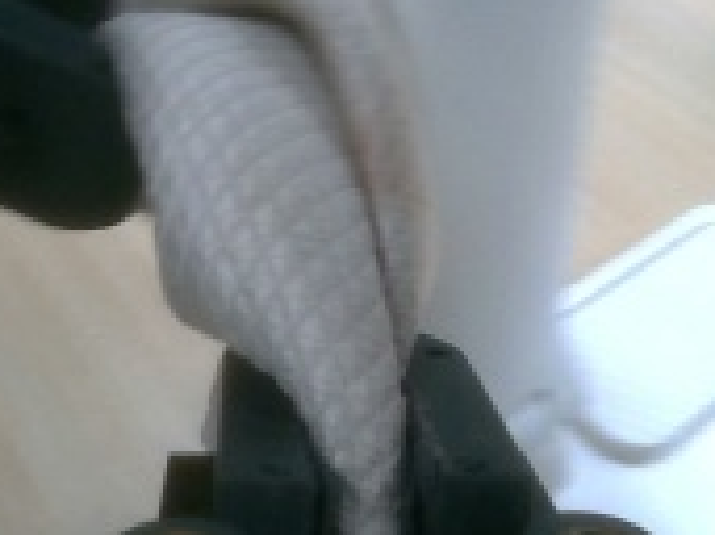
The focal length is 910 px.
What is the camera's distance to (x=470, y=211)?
135mm

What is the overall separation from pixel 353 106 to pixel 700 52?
0.293 meters

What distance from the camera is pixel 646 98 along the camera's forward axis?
0.327 meters

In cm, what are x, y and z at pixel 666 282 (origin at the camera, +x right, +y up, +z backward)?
(7.4, -0.4, -23.2)

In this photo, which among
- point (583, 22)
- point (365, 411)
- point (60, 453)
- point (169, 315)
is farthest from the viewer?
point (169, 315)

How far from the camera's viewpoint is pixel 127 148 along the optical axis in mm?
92

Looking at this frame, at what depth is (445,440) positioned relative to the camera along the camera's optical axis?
78mm

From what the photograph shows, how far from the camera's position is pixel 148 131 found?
0.286ft

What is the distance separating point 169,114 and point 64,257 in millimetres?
167

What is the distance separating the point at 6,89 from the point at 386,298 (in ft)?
0.142

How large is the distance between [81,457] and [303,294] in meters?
0.135

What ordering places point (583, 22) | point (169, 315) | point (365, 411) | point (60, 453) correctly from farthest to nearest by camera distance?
1. point (169, 315)
2. point (60, 453)
3. point (583, 22)
4. point (365, 411)

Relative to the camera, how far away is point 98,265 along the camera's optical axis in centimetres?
24.1

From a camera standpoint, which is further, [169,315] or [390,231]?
[169,315]

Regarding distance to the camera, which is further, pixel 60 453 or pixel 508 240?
pixel 60 453

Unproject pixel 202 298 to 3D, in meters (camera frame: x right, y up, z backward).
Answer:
(-0.015, -0.003, -0.088)

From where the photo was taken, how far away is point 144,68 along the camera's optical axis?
8.9 cm

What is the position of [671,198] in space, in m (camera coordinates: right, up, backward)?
(0.093, 0.020, -0.290)

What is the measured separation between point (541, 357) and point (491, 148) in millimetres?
51

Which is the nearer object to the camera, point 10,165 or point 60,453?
point 10,165

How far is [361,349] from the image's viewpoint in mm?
85

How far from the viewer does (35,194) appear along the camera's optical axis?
9.7 centimetres

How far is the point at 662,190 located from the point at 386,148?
0.724 feet
